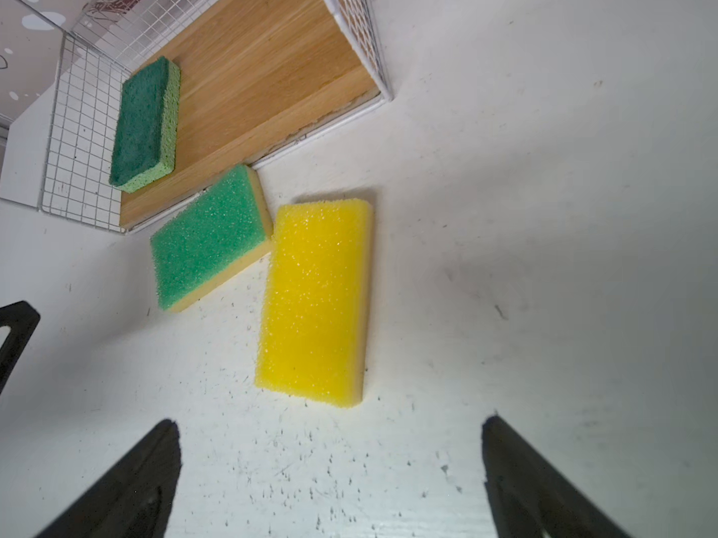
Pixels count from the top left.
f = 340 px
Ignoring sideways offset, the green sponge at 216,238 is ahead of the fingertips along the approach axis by 0.178 m.
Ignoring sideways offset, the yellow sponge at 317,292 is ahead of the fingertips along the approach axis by 0.114 m.
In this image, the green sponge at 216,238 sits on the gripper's left.
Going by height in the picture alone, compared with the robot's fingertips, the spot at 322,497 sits lower.
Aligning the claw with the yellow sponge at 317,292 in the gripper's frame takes 0.006 m to the left and 0.035 m down.
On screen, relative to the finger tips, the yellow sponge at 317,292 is higher.
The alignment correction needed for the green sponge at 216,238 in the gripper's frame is 0.087 m to the left and 0.031 m down.
